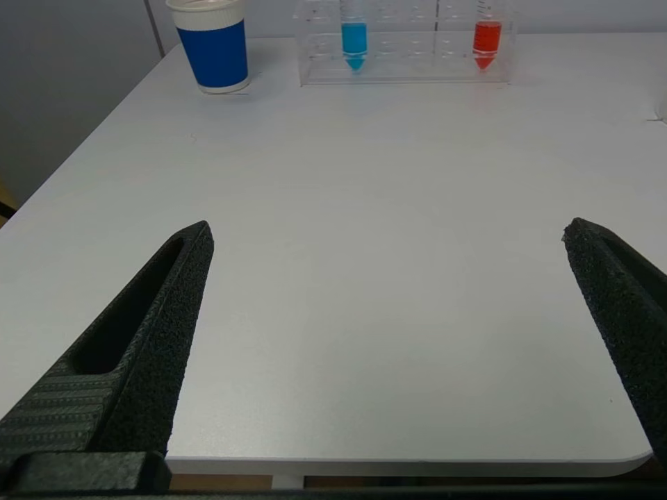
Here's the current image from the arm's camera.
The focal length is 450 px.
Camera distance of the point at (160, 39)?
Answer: 730 mm
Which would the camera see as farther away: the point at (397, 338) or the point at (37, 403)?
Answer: The point at (397, 338)
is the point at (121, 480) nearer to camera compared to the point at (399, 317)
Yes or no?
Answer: Yes
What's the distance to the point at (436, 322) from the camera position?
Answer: 268 mm
